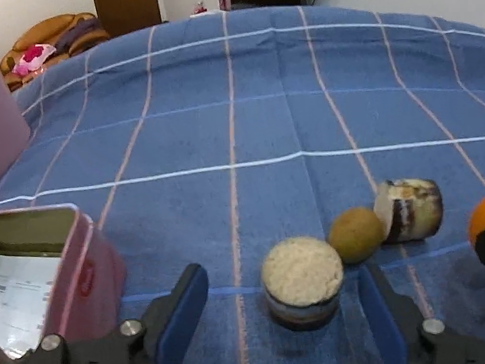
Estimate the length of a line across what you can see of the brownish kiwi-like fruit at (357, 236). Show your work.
Real size: about 2.5 cm
Edges: (341, 213), (371, 254)
Size in pixels = sqrt((371 - 341)^2 + (254 - 213)^2) = 51 px
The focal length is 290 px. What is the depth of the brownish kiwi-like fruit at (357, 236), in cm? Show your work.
Depth = focal length * real size / size in pixels = 290 * 2.5 / 51 = 14.2 cm
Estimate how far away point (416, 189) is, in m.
0.137
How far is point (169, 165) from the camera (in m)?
0.204
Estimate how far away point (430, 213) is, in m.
0.132
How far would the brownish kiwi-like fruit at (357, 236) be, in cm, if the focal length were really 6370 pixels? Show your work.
Depth = focal length * real size / size in pixels = 6370 * 2.5 / 51 = 312.3 cm
